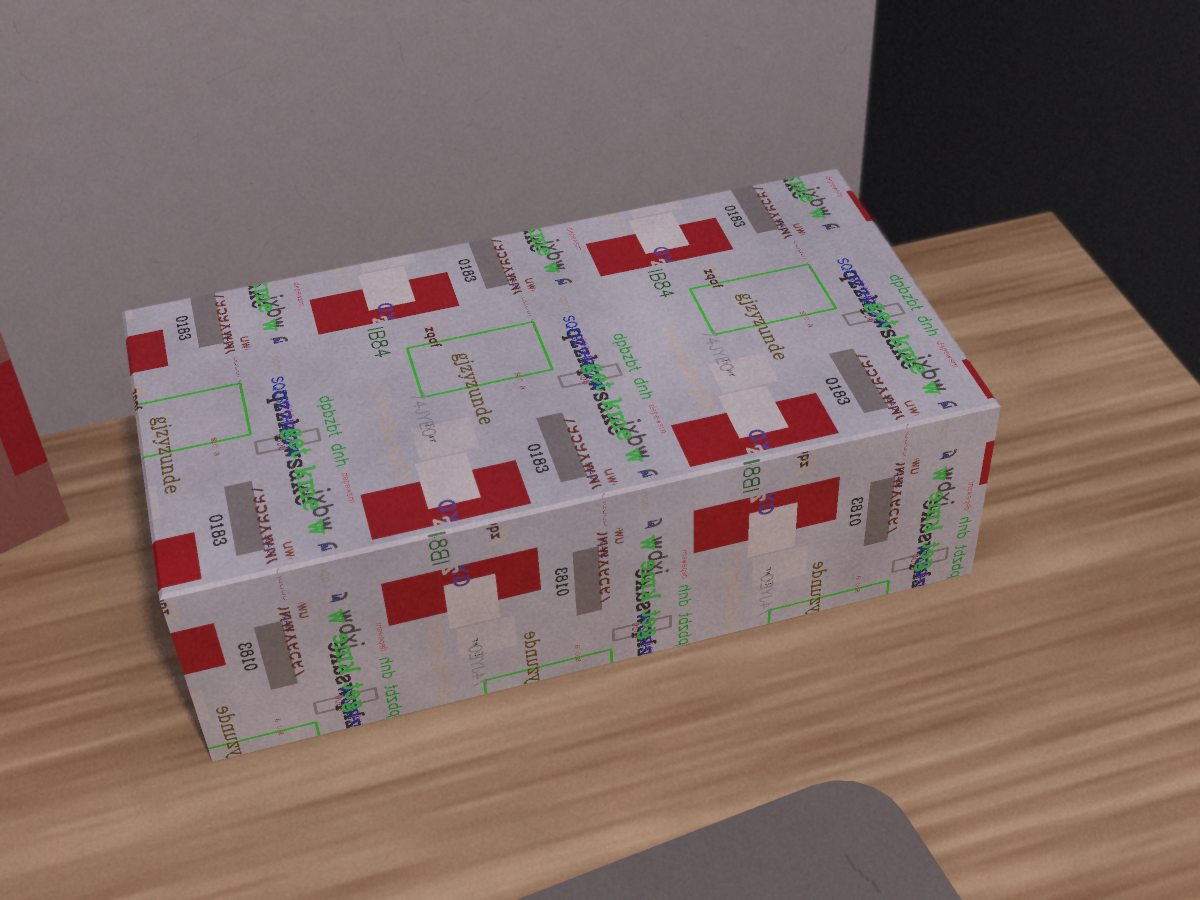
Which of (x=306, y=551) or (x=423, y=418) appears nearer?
(x=306, y=551)

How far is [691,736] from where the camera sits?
1.234 feet

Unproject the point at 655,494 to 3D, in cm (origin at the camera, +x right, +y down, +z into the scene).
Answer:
(1.2, 0.9, 35.7)

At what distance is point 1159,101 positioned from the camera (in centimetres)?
214.9

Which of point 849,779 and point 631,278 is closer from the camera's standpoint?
point 849,779

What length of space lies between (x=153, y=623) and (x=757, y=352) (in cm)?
15.8

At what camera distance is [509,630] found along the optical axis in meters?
0.373

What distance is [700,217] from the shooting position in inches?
16.58

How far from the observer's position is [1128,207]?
199.0cm

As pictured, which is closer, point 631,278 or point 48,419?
point 631,278

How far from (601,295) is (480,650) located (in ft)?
0.293

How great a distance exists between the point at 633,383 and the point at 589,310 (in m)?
0.028

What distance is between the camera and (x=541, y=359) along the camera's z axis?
1.261ft

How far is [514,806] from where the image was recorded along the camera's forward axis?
1.196 feet

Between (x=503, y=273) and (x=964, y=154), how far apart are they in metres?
1.767

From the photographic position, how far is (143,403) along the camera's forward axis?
1.241ft

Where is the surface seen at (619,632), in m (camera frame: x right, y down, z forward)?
(0.004, 0.042, 0.384)
